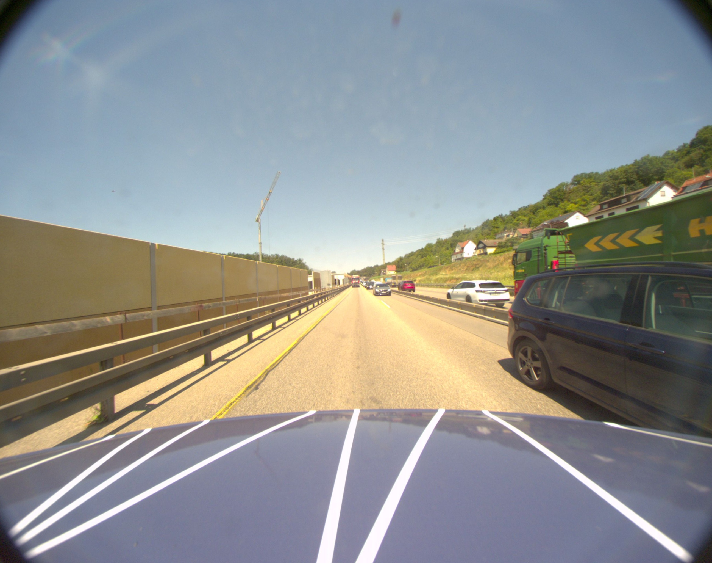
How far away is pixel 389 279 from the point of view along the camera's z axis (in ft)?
251

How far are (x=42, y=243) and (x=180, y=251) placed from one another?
4.93 metres

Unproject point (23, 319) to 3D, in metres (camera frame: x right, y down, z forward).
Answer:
(-7.86, 0.83, 5.88)

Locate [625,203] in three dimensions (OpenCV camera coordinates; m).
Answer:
(63.70, -19.21, 59.53)

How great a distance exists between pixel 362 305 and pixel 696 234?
14.4 metres

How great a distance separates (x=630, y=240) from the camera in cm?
826

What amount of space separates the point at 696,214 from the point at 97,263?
17.0 meters

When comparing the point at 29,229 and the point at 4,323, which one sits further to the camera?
the point at 29,229

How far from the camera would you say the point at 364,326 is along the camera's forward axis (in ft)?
30.9

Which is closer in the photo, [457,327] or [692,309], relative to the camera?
[692,309]

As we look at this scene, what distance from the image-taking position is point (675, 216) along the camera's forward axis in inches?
280

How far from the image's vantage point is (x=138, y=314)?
29.2 feet

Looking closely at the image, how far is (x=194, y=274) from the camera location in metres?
12.1

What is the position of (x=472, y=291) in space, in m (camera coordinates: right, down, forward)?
(5.97, 0.39, 12.92)

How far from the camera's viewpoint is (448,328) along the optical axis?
8.48 m

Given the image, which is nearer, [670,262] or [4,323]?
[4,323]

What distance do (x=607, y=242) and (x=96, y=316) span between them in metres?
17.1

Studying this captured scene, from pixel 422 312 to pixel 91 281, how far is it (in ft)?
40.9

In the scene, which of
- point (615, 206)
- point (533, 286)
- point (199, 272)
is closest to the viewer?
point (533, 286)

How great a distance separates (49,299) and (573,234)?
18829 mm

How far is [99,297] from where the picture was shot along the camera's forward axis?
24.9ft

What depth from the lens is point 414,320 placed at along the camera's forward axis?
34.4 feet

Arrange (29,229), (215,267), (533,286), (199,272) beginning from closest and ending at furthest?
(533,286)
(29,229)
(199,272)
(215,267)
